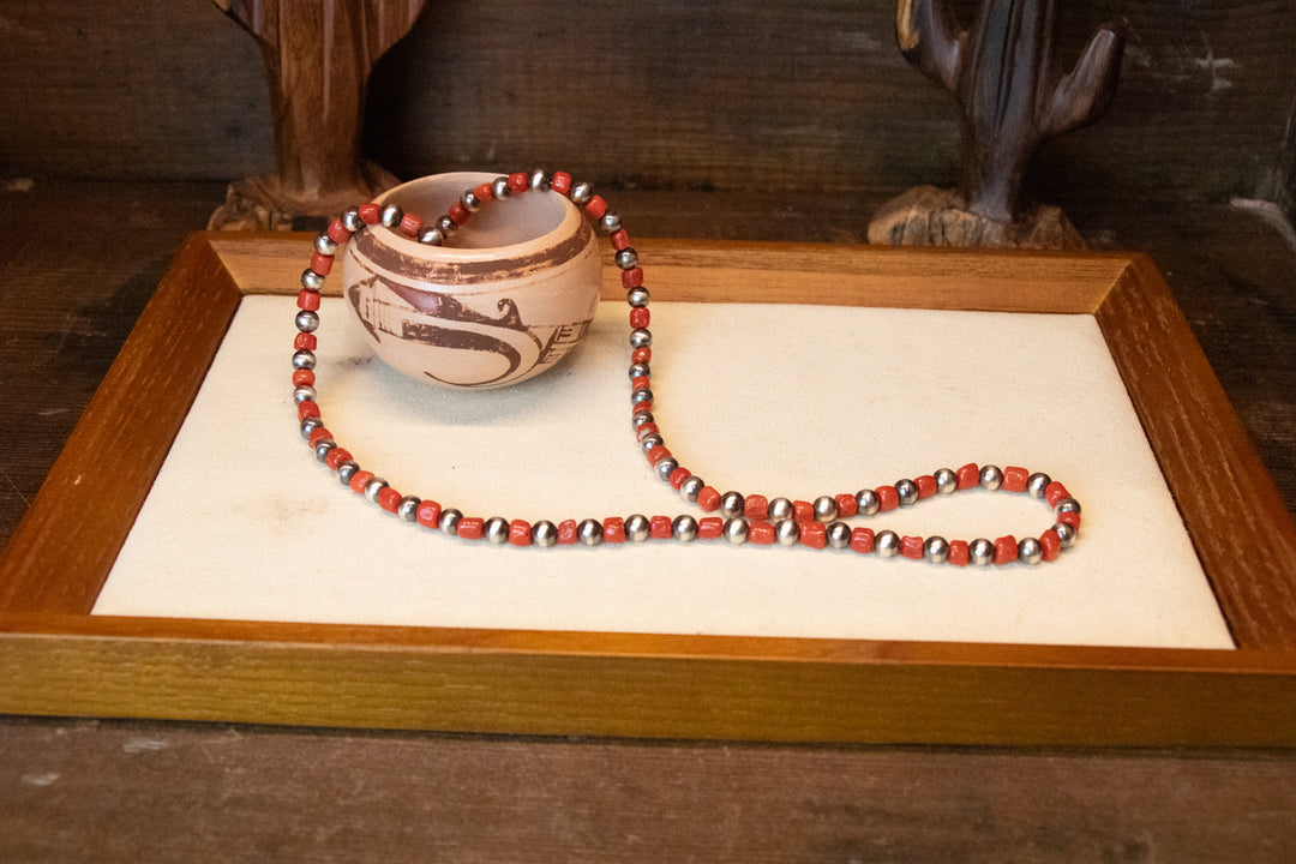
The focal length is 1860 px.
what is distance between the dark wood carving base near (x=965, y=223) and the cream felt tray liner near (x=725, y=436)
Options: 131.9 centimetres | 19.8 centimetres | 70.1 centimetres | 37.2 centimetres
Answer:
19.8 centimetres
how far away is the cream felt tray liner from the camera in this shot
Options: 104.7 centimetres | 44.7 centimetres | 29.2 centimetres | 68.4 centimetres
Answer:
68.4 centimetres
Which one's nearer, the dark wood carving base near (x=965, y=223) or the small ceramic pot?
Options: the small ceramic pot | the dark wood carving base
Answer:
the small ceramic pot
